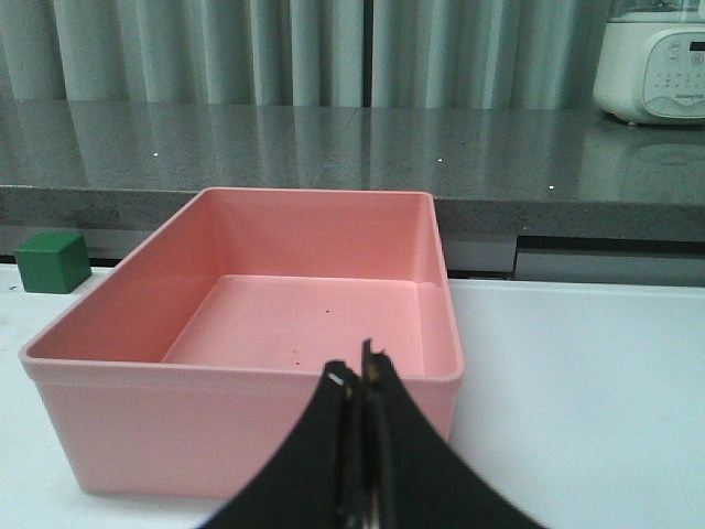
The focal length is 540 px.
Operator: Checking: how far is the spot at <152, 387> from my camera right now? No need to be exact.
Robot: Around 29 centimeters.
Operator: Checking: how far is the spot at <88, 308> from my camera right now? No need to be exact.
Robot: Around 36 centimeters.
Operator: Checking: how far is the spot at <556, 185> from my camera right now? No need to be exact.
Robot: Around 62 centimeters.
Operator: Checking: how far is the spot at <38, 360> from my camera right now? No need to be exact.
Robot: Around 29 centimeters.
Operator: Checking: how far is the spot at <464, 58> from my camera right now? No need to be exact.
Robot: Around 112 centimeters.
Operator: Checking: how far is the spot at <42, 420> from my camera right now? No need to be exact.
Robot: Around 39 centimeters.
